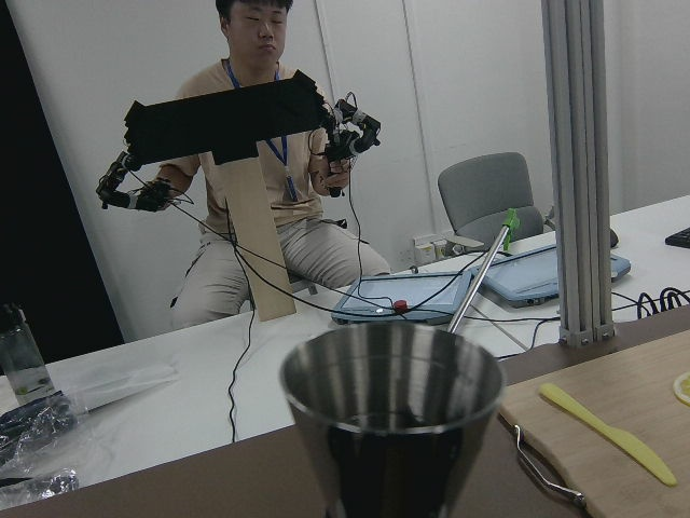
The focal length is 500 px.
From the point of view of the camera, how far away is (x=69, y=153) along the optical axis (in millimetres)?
2202

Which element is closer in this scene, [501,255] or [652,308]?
[652,308]

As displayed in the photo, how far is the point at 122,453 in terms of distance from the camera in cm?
83.4

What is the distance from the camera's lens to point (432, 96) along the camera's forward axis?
254.6 cm

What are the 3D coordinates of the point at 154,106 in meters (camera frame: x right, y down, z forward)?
(-0.402, -0.328, 1.056)

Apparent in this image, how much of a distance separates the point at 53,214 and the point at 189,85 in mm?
1033

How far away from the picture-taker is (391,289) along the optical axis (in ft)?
3.914

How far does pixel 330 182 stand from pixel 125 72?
135.6 cm

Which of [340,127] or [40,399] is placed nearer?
[40,399]

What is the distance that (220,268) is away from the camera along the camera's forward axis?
1472mm

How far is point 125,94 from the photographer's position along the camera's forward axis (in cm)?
220.6

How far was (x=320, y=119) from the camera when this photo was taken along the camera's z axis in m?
1.149

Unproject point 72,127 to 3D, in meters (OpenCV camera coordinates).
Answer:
(-1.189, -0.584, 2.181)

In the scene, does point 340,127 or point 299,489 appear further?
point 340,127

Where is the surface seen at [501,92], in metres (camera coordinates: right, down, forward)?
(0.823, -0.892, 2.639)

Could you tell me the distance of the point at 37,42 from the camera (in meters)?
2.065

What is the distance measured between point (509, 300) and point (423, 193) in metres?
1.691

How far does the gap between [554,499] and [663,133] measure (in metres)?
2.362

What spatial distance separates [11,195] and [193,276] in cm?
118.8

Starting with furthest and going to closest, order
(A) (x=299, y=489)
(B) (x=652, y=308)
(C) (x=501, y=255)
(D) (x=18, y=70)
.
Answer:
(D) (x=18, y=70) → (C) (x=501, y=255) → (B) (x=652, y=308) → (A) (x=299, y=489)

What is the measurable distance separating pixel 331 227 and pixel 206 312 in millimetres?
478

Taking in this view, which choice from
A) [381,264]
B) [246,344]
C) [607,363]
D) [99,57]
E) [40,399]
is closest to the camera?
[607,363]

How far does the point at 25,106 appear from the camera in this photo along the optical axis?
2.030 m
